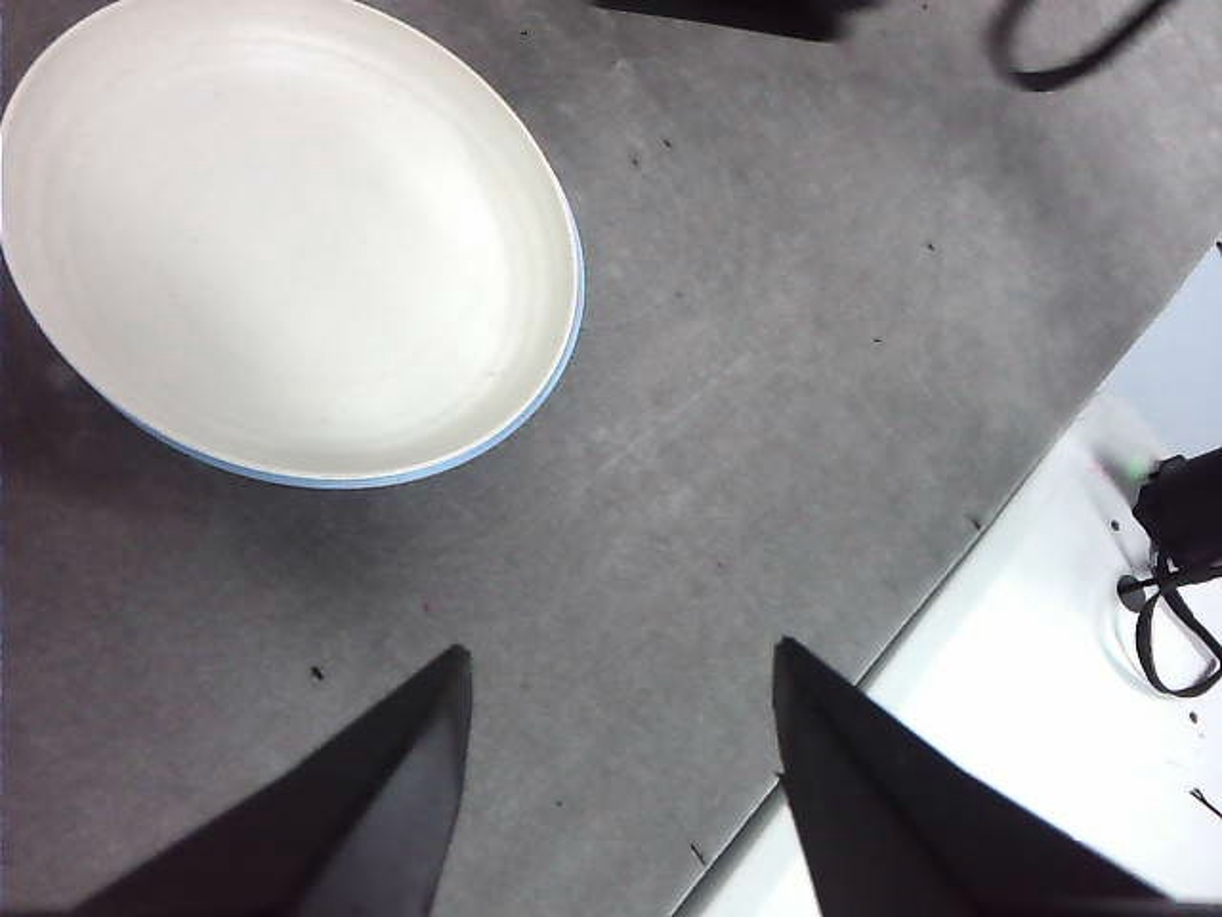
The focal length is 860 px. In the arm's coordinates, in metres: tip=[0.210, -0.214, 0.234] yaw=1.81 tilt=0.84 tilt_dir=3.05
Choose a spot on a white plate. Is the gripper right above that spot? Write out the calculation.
White plate: pixel (287, 230)
Where the gripper would land: (424, 777)
Error right in the picture ~ -0.073 m
Error up in the picture ~ 0.193 m
Picture right, in the arm's axes = (cos(yaw), sin(yaw)) = (cos(1.81), sin(1.81)) = (-0.237, 0.972)
Picture up, in the arm's axes = (-sin(yaw), cos(yaw)) = (-0.972, -0.237)
Move = error right * picture right + error up * picture up = -0.073 * (-0.237, 0.972) + 0.193 * (-0.972, -0.237) = (-0.170, -0.117) m
Goal = tip + move = (0.210, -0.214) + (-0.170, -0.117) = (0.040, -0.331) m
Length of the move = sqrt((-0.170)**2 + (-0.117)**2) = 0.206 m
Lined up (within 0.02 m)? 0.206 >= 0.02, so no
